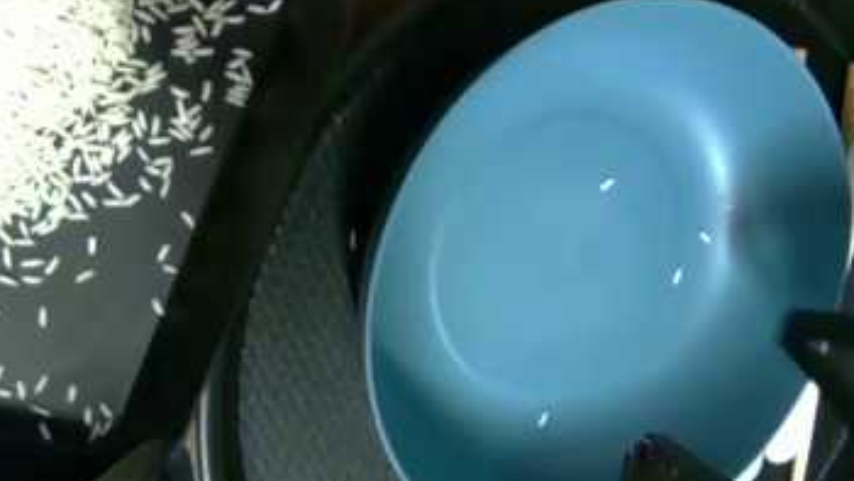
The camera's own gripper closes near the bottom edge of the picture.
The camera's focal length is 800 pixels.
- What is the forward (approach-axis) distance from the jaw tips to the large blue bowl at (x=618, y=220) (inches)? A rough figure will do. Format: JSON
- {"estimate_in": 8}
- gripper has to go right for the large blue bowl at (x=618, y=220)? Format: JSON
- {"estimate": true}
